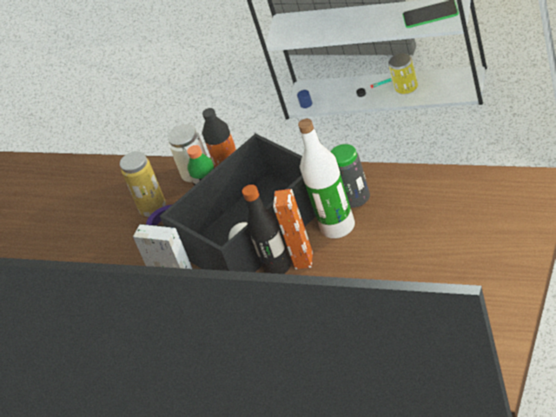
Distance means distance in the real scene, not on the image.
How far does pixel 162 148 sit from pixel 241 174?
4.893 ft

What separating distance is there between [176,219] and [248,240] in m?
0.195

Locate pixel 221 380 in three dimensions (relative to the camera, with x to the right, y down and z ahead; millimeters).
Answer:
(-110, 332, 3038)

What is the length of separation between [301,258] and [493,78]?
5.553 ft

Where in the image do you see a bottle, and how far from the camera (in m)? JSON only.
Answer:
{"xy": [265, 234], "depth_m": 3.257}

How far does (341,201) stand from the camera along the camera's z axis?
10.907 ft

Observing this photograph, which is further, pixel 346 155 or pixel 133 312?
pixel 346 155

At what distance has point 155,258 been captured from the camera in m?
3.341

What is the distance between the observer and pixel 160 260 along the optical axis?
333.9cm

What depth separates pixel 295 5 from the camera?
498.0cm

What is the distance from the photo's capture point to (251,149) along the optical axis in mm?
3508

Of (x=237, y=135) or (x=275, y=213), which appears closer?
(x=275, y=213)

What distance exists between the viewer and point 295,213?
3253 mm

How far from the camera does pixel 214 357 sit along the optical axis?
2.989 meters

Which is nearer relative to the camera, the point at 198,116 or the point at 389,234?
the point at 389,234

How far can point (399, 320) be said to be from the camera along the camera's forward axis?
273.8 centimetres

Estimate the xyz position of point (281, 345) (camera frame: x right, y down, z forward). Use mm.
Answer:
(6, 252, 2896)

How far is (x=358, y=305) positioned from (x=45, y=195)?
121.8cm
